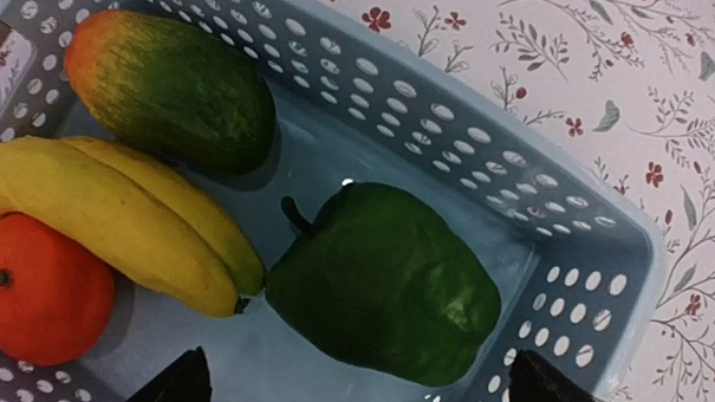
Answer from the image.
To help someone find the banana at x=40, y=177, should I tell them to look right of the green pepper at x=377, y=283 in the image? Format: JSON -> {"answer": "no"}
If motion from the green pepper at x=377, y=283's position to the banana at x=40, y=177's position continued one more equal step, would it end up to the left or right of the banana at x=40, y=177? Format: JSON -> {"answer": "left"}
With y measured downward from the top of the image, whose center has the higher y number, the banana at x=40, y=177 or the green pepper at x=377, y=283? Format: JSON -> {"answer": "the green pepper"}
